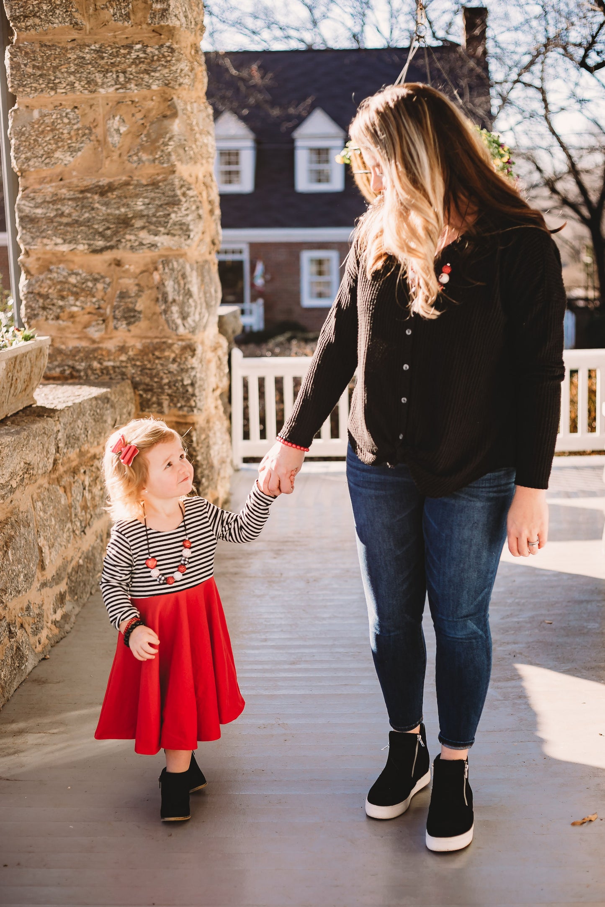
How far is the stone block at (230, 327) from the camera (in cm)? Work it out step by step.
Edge pixels: (230, 304), (230, 350)
Physical span ≈ 28.9 cm
Apparent span = 350 − 304 = 46 px
Focal length ≈ 880 px
Depth = focal length × physical span ÷ apparent span = 880 × 28.9 ÷ 46 = 552.9 cm
